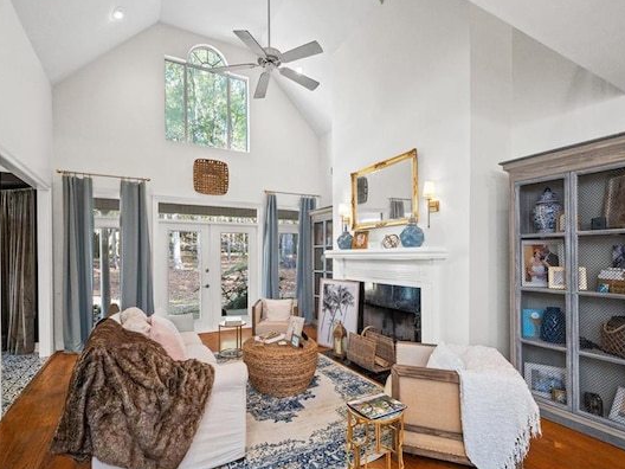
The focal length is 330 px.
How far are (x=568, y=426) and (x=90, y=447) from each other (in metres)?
3.28

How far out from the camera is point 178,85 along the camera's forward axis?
5.28 m

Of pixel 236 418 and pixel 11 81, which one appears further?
pixel 11 81

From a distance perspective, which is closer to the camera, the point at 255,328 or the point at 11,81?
the point at 11,81

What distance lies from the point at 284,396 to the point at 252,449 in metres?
0.75

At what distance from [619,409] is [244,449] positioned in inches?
104

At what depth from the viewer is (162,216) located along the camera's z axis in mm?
5078

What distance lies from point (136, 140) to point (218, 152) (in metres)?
1.26

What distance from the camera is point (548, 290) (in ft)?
9.22

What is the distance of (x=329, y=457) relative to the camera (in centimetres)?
214

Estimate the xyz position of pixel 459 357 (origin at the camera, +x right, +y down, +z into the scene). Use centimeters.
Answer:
(106, 89, 249)

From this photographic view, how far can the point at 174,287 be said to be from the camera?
519 centimetres

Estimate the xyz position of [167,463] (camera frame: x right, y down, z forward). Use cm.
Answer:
(-81, 127, 175)

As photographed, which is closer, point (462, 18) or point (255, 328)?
point (462, 18)

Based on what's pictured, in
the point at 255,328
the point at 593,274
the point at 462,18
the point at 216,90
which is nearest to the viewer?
the point at 593,274

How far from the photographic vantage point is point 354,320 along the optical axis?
163 inches

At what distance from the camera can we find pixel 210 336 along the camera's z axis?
5.10 m

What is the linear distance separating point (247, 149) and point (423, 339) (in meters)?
4.14

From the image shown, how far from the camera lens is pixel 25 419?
98.0 inches

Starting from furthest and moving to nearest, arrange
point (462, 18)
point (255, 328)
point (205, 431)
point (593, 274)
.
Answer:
1. point (255, 328)
2. point (462, 18)
3. point (593, 274)
4. point (205, 431)

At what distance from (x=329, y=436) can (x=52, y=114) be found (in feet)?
17.0

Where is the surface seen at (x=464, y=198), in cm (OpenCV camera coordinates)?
(139, -33, 318)

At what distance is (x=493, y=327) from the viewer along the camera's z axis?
10.7 feet
